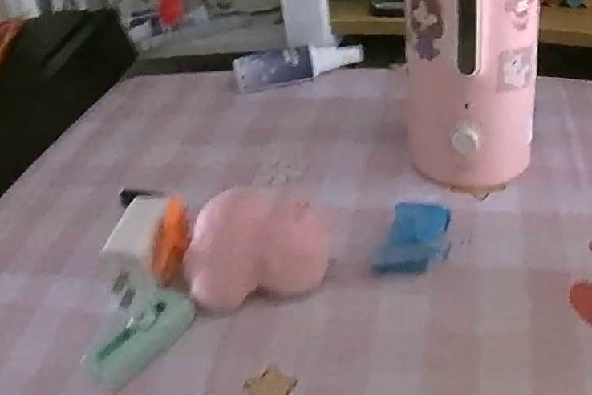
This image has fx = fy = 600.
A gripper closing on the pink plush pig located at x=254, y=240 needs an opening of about eight centimetres.
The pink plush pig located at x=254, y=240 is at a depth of thirty-one centimetres.
